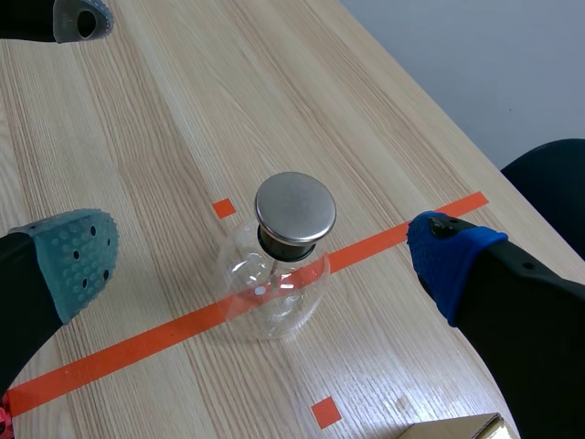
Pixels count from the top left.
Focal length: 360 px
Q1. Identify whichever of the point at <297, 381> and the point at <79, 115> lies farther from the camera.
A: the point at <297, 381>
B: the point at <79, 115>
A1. B

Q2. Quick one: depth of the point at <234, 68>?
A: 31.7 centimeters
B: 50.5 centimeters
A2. B

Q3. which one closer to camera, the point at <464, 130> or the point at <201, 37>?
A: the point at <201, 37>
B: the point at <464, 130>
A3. A

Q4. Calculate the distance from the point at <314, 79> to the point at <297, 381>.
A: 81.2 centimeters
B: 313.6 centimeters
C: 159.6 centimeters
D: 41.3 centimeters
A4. D

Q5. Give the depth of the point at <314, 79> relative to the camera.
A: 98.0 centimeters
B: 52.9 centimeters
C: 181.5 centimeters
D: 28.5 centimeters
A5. B

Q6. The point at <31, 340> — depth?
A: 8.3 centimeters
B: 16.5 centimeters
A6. A

